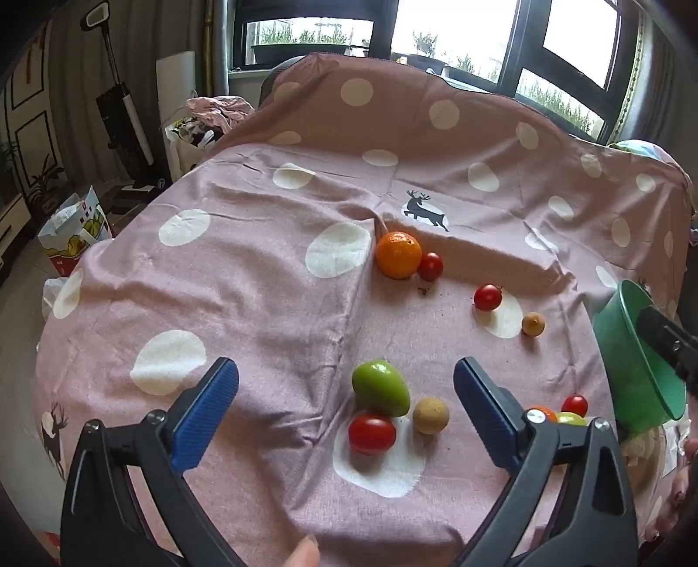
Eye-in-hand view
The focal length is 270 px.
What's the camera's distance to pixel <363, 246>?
about 26.0 cm
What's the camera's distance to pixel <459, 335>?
about 23.0 cm
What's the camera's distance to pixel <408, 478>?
about 14.0 cm
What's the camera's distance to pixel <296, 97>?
about 46.9 cm
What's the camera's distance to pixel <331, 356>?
about 17.2 cm
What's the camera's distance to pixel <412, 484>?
about 13.6 cm
